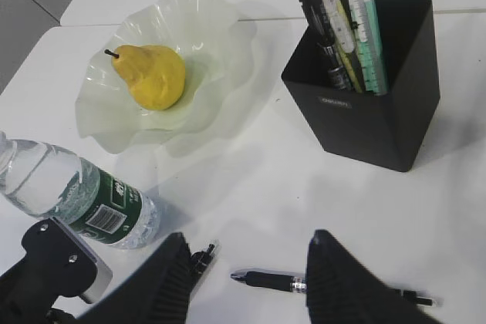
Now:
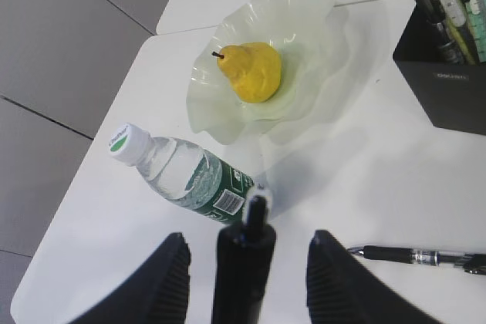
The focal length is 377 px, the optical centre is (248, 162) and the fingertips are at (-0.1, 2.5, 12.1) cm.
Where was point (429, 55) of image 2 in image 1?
[317, 79]
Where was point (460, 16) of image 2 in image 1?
[349, 42]
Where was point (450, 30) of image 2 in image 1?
[339, 55]
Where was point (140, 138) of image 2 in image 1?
out of view
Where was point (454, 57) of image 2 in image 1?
[342, 83]
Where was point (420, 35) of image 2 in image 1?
[311, 57]
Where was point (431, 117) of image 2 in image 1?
[321, 142]
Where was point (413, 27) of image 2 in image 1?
[304, 48]
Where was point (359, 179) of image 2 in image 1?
[250, 199]
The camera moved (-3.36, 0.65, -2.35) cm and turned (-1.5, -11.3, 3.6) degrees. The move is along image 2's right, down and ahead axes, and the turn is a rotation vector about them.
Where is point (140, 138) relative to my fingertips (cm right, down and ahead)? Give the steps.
Match in image 1: out of view, so can't triangulate
Depth by eye: about 31.3 cm
Right of the camera = (x - centre x) * depth / focal length = (140 - 248) * 31.3 / 377 = -9.0 cm
Down from the camera = (y - centre y) * depth / focal length = (138 - 162) * 31.3 / 377 = -2.0 cm
From the fingertips = (right, down, depth) - fingertips = (-9.0, -2.0, 31.3) - (-0.1, 2.5, 12.1) = (-8.9, -4.5, 19.2) cm
Would the fingertips close on that exact spot? no
